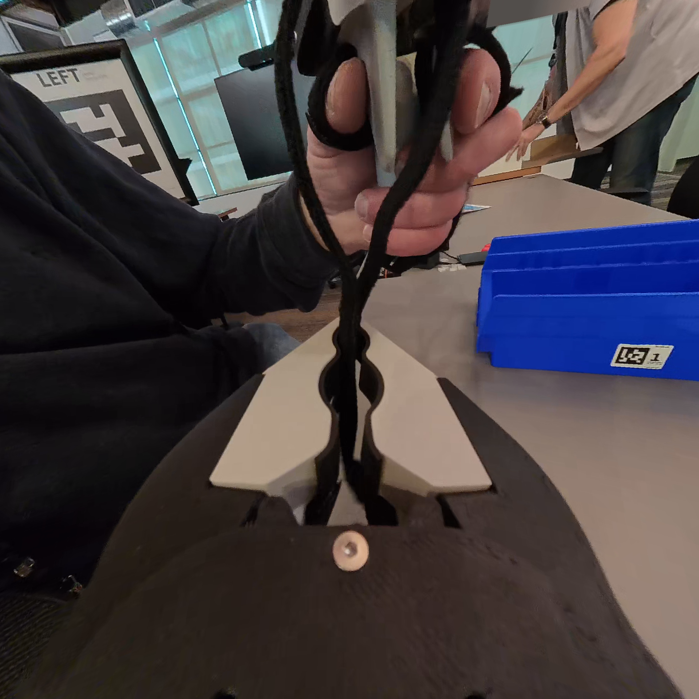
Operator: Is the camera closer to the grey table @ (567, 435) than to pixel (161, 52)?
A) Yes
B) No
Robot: A) Yes
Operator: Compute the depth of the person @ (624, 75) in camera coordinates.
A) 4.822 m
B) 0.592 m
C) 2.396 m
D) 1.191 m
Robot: D) 1.191 m
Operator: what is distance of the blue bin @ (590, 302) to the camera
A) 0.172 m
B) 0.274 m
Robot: B) 0.274 m
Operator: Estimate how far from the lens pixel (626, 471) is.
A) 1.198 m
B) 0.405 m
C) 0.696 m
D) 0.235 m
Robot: D) 0.235 m
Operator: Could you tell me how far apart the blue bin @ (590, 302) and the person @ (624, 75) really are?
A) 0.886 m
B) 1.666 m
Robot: B) 1.666 m
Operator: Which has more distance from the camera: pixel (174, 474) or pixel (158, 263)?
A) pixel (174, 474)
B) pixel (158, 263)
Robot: B) pixel (158, 263)
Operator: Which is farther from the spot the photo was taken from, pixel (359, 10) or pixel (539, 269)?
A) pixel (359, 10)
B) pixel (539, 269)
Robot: B) pixel (539, 269)
